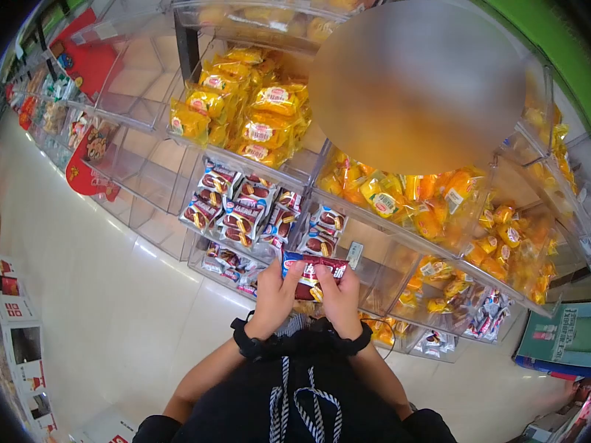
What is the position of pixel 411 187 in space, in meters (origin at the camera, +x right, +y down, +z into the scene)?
(0.222, -0.066, 0.392)

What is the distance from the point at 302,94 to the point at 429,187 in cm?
31.1

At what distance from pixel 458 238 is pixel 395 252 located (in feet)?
0.783

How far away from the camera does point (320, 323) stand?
341 millimetres

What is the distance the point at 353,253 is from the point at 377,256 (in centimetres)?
8.1

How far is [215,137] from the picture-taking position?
0.380 meters

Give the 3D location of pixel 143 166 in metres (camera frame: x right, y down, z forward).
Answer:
(-0.575, -0.208, 0.701)

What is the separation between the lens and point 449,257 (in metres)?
0.342

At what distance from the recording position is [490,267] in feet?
1.346

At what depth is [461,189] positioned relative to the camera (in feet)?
1.117

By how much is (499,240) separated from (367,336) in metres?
0.503

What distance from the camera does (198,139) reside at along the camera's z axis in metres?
0.345

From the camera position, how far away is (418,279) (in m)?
0.623

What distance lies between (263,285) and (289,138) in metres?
0.253

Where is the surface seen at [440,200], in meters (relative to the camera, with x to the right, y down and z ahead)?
(0.302, -0.045, 0.406)

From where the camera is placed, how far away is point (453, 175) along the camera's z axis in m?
0.367

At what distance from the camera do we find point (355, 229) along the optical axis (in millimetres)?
676

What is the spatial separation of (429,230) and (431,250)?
0.048 metres
